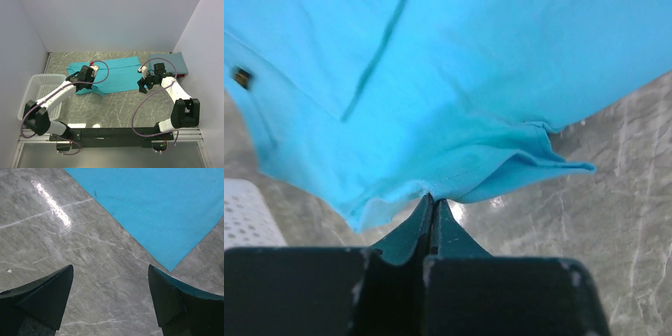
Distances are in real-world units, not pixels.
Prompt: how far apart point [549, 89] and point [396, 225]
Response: approximately 20.3 cm

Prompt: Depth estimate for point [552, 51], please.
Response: approximately 23.9 cm

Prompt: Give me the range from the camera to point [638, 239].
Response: approximately 26.2 cm

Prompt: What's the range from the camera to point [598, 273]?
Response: approximately 27.4 cm

